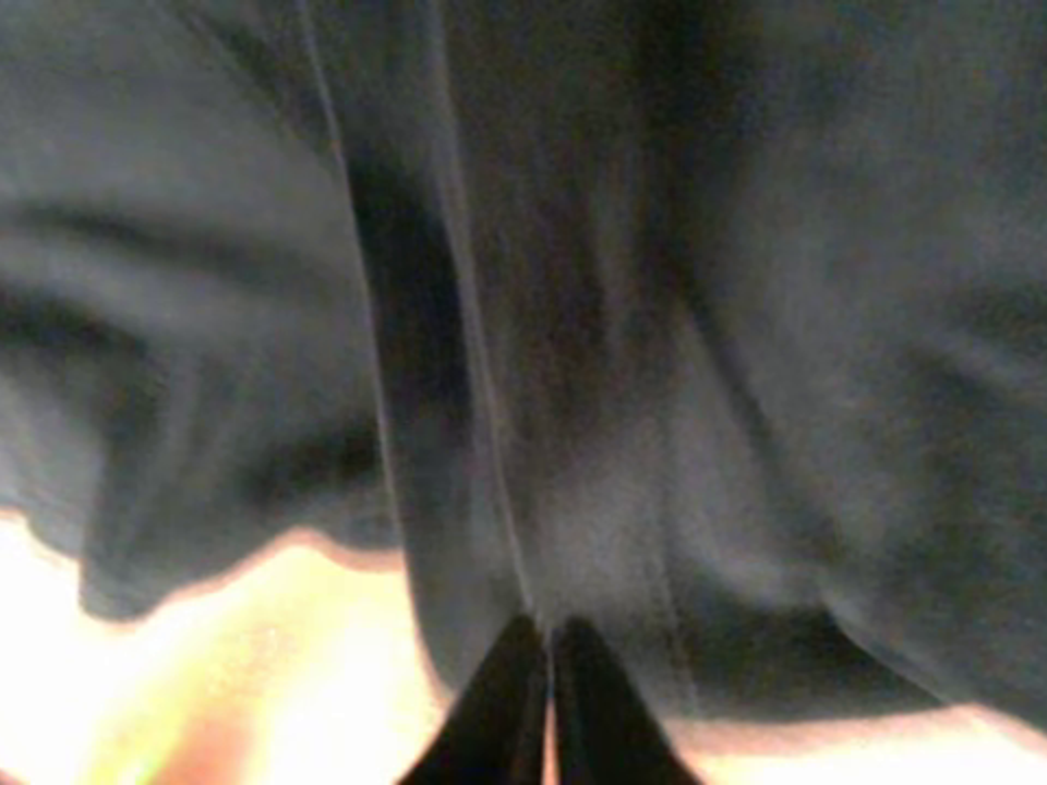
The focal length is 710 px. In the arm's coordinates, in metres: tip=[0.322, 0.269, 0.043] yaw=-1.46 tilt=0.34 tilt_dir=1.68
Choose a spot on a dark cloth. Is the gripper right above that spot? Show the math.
Dark cloth: at (764, 273)
Going straight down, the gripper lands at: (606, 529)
Offset right in the picture ≈ 0.020 m
Offset up in the picture ≈ 0.045 m
Picture right, in the arm's axes = (cos(yaw), sin(yaw)) = (cos(-1.46), sin(-1.46)) = (0.111, -0.994)
Picture up, in the arm's axes = (-sin(yaw), cos(yaw)) = (0.994, 0.111)
Move = offset right × picture right + offset up × picture up = 0.020 × (0.111, -0.994) + 0.045 × (0.994, 0.111) = (0.047, -0.015) m
New position = tip + move = (0.322, 0.269) + (0.047, -0.015) = (0.369, 0.254) m
Length of the move = √(0.047² + (-0.015)²) = 0.049 m
Lined up (within 0.02 m)? 0.049 ≥ 0.02, so no
